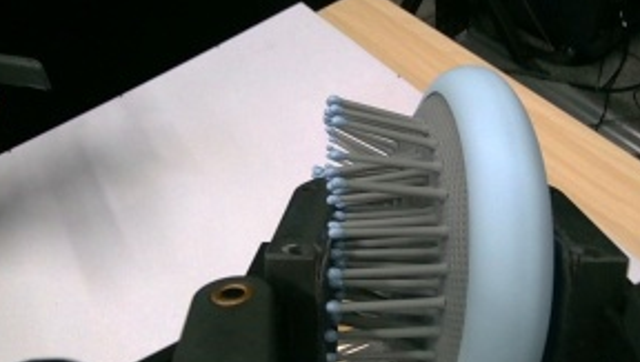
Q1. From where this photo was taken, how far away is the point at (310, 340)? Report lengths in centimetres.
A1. Somewhere near 7.5 centimetres.

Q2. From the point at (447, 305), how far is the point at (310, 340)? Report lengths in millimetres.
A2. roughly 23 millimetres

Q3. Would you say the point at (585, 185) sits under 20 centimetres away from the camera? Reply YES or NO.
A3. NO

